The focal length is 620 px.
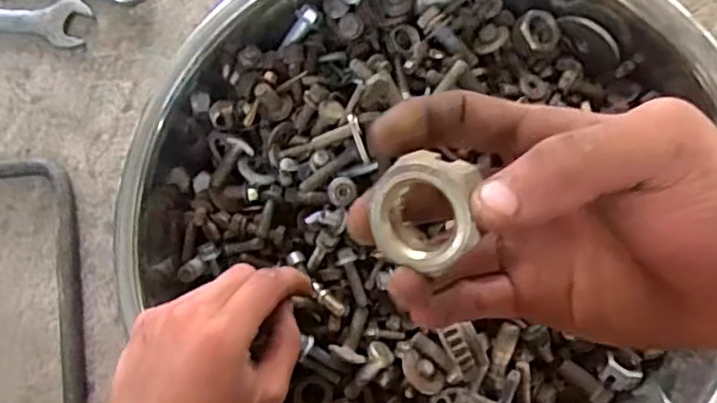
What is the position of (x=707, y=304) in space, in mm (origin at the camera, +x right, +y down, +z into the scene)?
(111, 33, 210)

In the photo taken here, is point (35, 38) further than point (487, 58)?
Yes

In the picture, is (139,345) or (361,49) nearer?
(139,345)

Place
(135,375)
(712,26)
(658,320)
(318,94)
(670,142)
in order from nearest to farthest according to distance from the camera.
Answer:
(670,142), (658,320), (135,375), (318,94), (712,26)

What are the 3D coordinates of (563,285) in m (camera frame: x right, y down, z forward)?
(0.074, 0.031, 0.234)

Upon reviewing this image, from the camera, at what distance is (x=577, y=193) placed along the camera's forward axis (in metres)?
0.18

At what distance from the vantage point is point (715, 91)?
0.36 metres

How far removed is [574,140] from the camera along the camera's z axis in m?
0.18

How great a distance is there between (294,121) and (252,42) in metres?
0.06

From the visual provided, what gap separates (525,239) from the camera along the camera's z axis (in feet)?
0.78

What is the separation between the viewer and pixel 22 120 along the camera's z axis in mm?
479

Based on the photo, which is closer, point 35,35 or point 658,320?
point 658,320

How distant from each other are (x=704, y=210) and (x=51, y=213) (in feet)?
1.41

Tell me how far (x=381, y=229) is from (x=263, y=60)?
220 mm

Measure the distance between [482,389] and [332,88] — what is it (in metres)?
0.21

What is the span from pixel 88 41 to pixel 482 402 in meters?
0.41

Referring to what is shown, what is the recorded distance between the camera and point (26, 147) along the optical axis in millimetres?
474

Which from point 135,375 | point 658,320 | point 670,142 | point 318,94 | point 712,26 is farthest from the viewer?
point 712,26

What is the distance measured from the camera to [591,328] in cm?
22.9

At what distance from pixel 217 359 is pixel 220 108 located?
0.571ft

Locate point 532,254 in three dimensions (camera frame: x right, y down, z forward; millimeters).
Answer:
(64, 20, 237)

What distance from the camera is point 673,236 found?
192 mm

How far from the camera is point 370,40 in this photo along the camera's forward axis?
0.40 meters
